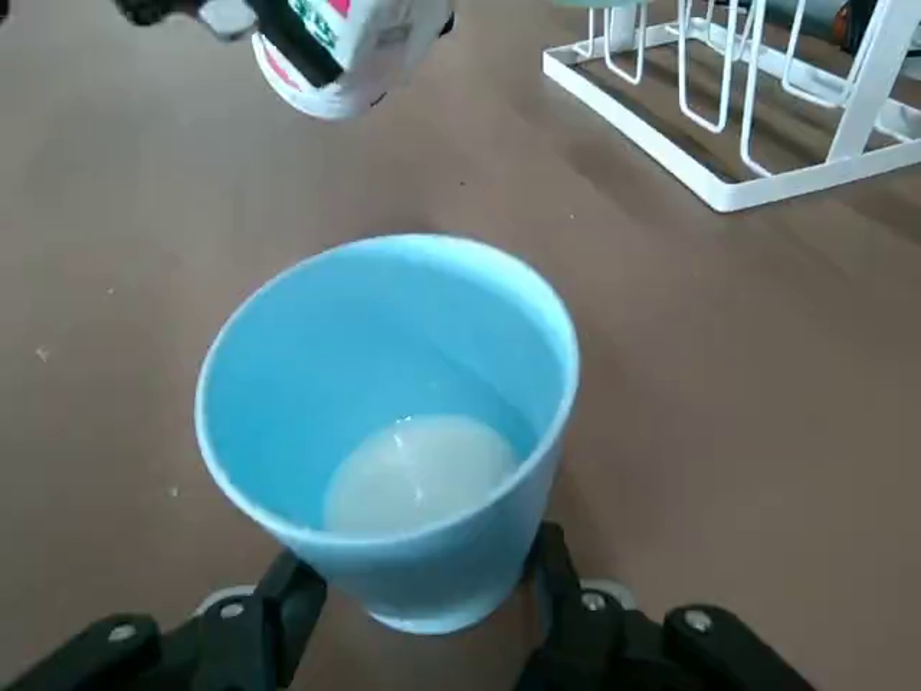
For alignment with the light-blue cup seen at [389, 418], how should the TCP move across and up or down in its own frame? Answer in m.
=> Left by 0.013 m, up by 0.032 m.
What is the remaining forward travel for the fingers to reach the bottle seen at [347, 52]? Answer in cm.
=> 3.2 cm.
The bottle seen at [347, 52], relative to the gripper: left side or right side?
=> Left.
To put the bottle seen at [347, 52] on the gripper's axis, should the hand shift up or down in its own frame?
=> Up.
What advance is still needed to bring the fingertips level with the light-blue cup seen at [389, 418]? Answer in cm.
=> 1.4 cm.
